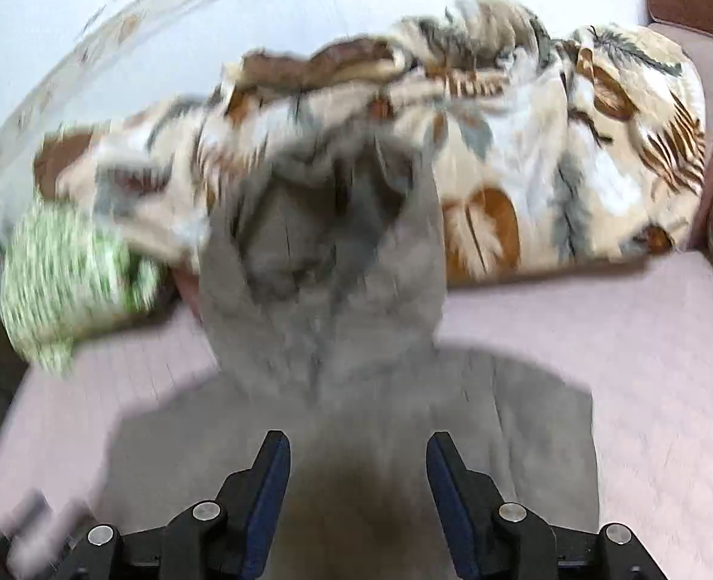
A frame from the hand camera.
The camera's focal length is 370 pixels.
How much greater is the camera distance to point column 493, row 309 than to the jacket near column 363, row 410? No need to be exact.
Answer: 0.10 m
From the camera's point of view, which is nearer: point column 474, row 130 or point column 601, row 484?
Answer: point column 601, row 484
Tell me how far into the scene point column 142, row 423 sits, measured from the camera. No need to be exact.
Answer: 0.35 m
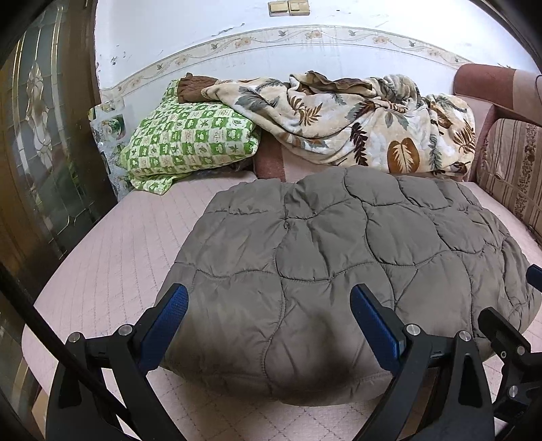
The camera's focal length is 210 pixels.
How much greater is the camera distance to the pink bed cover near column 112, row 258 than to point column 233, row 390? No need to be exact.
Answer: 0.24 m
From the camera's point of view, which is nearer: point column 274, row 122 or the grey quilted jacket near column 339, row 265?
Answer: the grey quilted jacket near column 339, row 265
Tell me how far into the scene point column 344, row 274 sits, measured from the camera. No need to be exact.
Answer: 0.17 m
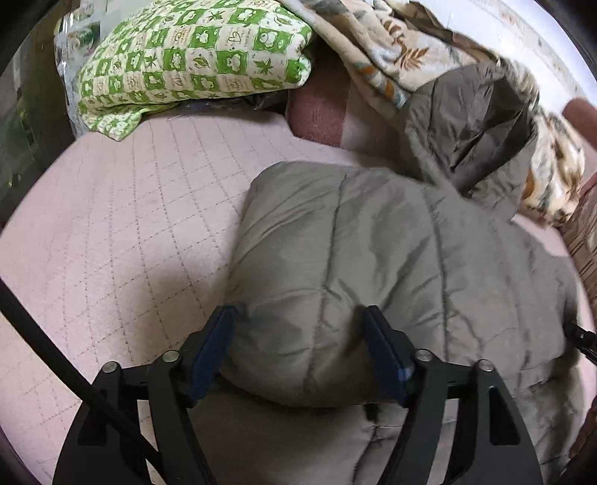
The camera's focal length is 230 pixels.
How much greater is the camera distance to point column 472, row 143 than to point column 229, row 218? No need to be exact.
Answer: 0.04 m
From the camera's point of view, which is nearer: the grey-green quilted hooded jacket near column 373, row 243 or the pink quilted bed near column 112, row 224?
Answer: the grey-green quilted hooded jacket
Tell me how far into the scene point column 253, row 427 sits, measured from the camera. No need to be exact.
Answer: 0.09 m
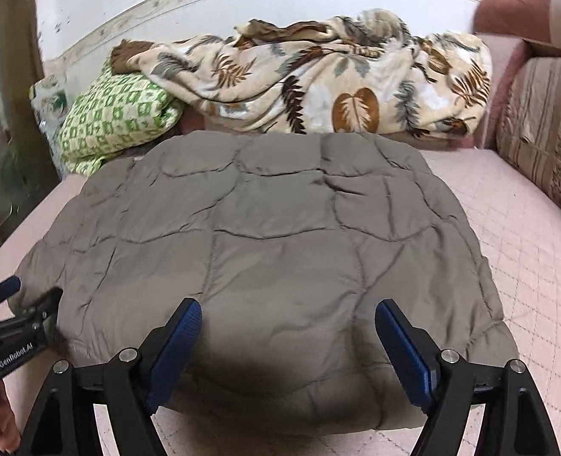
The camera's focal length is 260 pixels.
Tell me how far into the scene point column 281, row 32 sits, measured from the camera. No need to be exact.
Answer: 0.56 m
